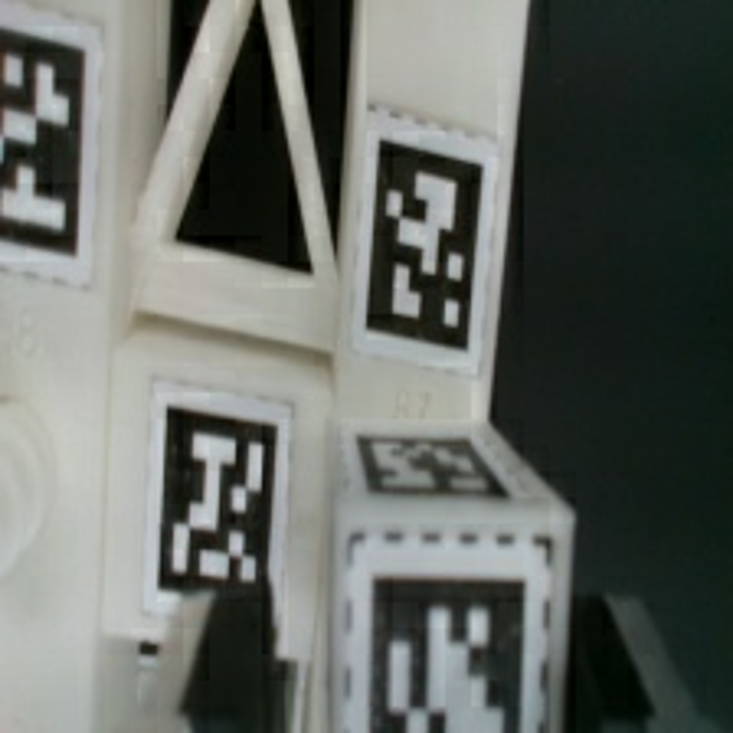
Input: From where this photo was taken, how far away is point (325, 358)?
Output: Maybe 10.7 centimeters.
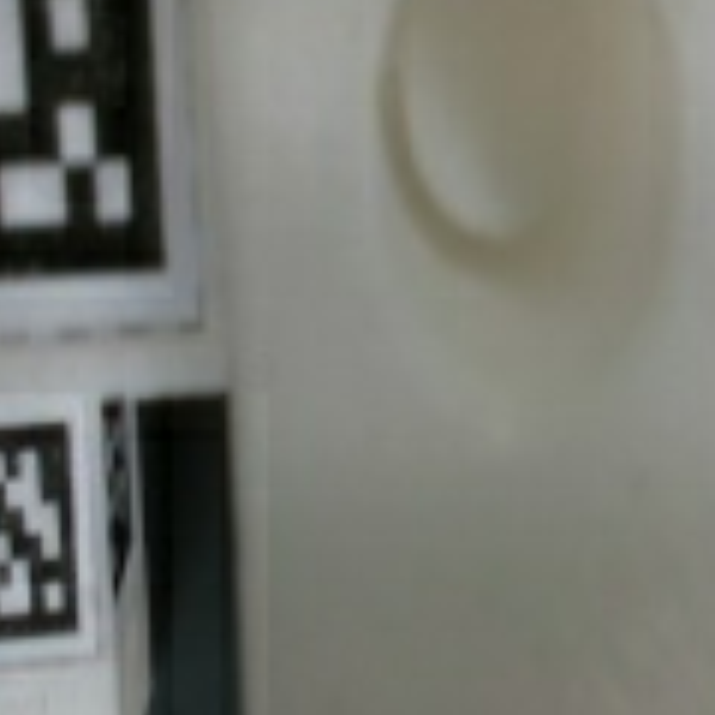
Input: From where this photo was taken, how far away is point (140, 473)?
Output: Maybe 18.3 centimeters.
